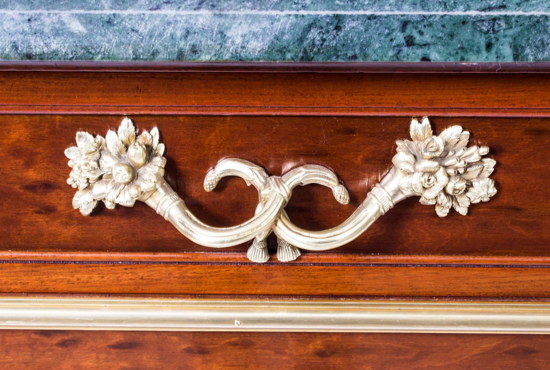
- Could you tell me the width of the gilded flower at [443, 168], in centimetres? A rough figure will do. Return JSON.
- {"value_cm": 6}
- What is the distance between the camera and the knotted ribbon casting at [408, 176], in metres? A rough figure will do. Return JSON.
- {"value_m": 0.28}
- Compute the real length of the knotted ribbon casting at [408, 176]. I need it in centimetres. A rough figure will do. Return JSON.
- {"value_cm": 24}
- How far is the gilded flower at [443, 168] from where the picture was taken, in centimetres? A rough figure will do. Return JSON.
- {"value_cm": 28}
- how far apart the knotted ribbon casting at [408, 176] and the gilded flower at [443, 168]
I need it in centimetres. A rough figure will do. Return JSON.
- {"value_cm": 2}
